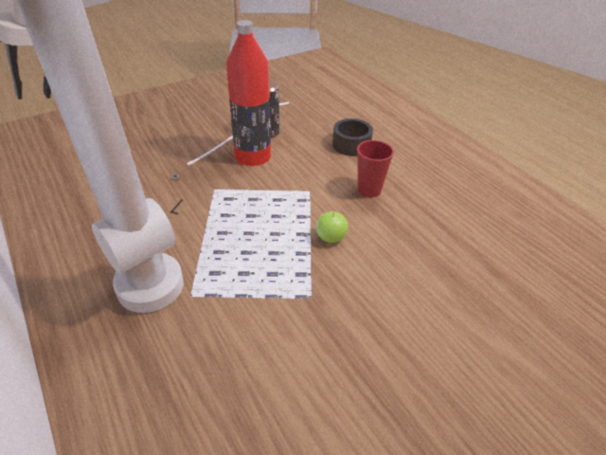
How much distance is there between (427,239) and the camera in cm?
93.1

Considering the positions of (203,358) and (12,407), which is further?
(203,358)

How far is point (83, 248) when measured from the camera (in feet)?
2.92

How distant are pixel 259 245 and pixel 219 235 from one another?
0.284 feet

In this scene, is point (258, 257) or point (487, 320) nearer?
point (487, 320)

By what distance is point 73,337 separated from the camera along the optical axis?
0.75 m

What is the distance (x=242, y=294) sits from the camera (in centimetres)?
82.0

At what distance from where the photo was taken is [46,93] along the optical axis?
0.84m

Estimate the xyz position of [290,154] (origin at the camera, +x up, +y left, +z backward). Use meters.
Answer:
(0.178, 0.031, -1.136)

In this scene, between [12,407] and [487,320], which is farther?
[487,320]

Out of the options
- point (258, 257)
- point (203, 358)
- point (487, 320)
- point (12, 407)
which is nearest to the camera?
point (12, 407)

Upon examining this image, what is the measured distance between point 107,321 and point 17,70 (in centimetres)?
44.5

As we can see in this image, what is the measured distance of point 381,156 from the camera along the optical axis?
100.8cm

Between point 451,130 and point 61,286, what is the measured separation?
3.221 feet

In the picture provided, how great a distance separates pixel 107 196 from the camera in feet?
2.14

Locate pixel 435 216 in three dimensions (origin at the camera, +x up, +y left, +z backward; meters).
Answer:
(0.023, -0.277, -0.981)

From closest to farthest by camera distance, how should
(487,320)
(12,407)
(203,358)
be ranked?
(12,407) < (203,358) < (487,320)

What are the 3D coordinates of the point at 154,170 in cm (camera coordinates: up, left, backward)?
(13.2, 34.1, -107.6)

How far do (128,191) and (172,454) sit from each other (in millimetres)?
362

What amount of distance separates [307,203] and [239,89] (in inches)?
10.83

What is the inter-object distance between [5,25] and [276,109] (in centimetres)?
57.3

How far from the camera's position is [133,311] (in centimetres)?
78.3

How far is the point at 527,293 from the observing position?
0.84 metres
